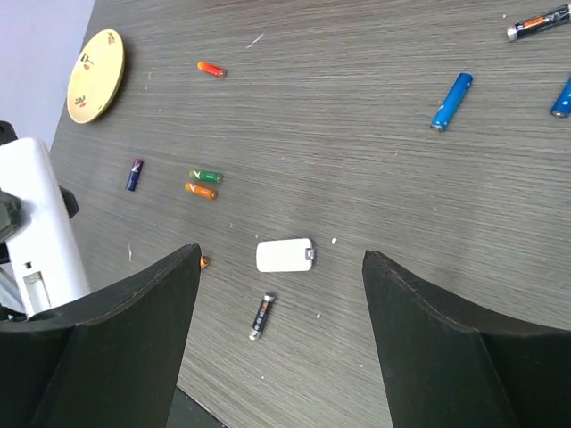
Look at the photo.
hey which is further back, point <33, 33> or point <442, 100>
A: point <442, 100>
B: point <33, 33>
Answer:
B
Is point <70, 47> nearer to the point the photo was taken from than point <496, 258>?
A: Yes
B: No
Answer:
B
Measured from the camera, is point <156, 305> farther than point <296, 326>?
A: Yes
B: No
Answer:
B
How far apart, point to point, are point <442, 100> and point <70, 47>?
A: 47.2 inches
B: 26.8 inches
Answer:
B
